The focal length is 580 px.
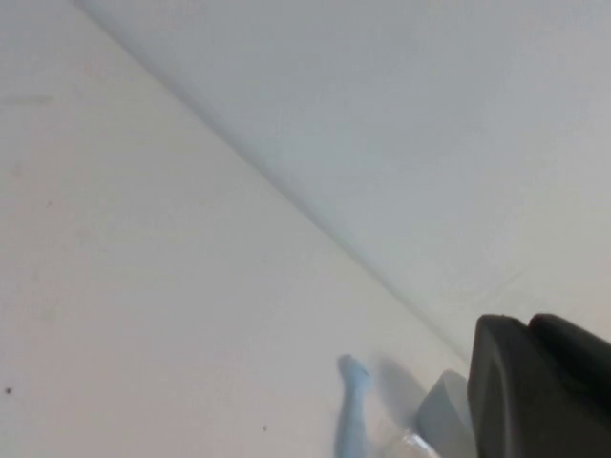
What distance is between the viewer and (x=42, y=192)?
0.404 meters

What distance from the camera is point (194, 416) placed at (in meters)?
0.333

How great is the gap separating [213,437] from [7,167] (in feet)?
0.756

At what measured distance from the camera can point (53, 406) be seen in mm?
277

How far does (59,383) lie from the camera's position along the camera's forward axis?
28.9 centimetres

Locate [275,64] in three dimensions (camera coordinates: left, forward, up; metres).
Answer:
(0.042, 0.756, 0.220)

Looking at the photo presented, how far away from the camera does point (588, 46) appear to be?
69.1 centimetres

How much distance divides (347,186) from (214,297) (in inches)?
15.55

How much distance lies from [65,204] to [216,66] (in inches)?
16.40

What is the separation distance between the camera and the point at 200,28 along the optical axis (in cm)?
75.6

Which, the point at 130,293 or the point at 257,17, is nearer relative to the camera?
the point at 130,293

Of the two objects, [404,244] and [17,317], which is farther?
[404,244]

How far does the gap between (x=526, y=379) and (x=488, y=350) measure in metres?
0.025

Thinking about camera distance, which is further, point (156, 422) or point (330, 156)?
point (330, 156)

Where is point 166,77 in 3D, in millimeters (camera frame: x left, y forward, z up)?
(189, 781, 209)

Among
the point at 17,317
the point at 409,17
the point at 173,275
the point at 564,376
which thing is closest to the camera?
the point at 564,376

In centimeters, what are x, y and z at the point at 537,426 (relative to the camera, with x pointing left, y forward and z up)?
(-2.8, 7.1, -2.4)

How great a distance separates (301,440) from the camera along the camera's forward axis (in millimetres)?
381

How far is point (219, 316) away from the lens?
42.9 centimetres

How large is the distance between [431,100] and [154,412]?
0.557 m

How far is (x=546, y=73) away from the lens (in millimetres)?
708

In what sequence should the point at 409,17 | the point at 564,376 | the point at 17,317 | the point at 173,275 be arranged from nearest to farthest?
1. the point at 564,376
2. the point at 17,317
3. the point at 173,275
4. the point at 409,17

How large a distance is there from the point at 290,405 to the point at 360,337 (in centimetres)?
17.9
